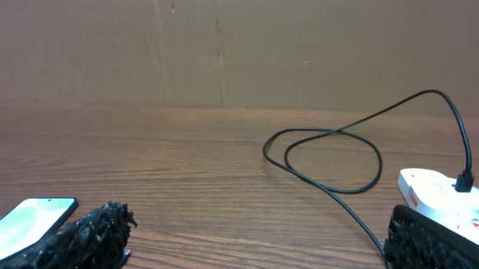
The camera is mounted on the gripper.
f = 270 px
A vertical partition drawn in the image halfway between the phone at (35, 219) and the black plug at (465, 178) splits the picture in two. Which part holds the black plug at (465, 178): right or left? right
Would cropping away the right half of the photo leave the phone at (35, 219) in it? yes
